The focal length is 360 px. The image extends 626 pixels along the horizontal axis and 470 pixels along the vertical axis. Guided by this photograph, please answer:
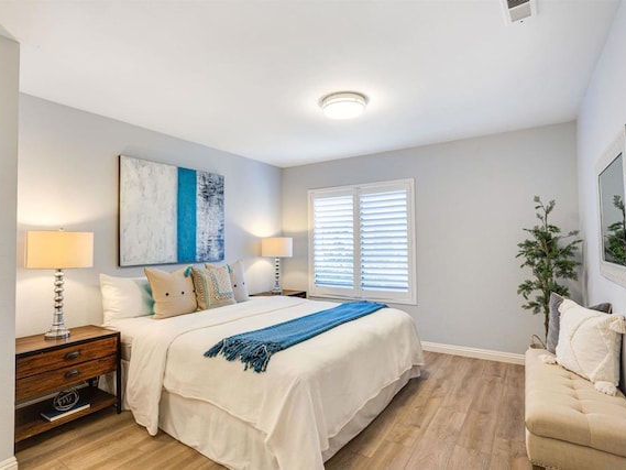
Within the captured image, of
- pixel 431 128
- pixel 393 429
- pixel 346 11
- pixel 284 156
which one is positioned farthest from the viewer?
pixel 284 156

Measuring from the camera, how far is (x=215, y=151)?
4.54 meters

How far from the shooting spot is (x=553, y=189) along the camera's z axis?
12.5 ft

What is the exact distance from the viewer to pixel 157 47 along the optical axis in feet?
7.29

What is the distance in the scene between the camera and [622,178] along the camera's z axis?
6.50 feet

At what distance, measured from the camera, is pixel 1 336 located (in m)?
2.06

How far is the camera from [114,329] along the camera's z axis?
2.90 m

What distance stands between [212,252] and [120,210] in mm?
1224

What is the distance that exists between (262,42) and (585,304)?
3.61 meters

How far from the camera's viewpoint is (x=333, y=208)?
5222 millimetres

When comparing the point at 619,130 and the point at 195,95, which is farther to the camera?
the point at 195,95

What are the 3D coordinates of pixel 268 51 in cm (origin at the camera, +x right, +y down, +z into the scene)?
(-28, -116, 229)

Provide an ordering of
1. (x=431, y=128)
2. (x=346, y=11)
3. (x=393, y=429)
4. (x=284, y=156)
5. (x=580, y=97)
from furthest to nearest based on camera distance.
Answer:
(x=284, y=156), (x=431, y=128), (x=580, y=97), (x=393, y=429), (x=346, y=11)

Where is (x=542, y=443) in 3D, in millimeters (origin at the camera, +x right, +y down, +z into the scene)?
(1102, 998, 1769)

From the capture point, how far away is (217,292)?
3585 mm

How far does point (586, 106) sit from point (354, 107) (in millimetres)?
1901

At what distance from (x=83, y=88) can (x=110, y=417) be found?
2.53 metres

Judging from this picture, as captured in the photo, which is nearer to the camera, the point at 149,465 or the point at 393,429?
the point at 149,465

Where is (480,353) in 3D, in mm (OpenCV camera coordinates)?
(1880, 1337, 4137)

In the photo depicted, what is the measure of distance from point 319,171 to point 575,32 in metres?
3.53

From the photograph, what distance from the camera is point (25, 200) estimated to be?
9.23 feet

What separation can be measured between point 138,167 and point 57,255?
134cm

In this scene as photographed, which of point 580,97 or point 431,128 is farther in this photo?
point 431,128
